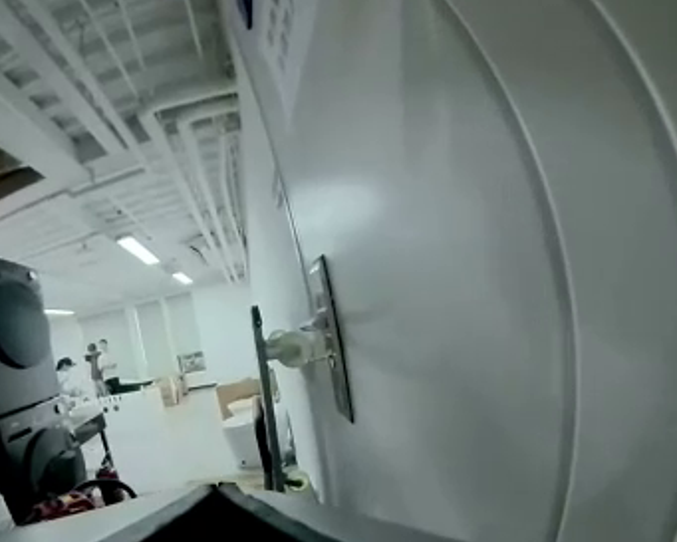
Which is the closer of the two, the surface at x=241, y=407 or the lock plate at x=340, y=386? the lock plate at x=340, y=386
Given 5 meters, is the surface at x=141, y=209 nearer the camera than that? yes
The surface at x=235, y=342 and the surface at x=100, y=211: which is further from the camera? the surface at x=235, y=342
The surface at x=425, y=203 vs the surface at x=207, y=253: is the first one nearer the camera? yes
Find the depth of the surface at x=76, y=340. approximately 4.37 meters
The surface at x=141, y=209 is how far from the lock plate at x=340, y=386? approximately 3.08 meters
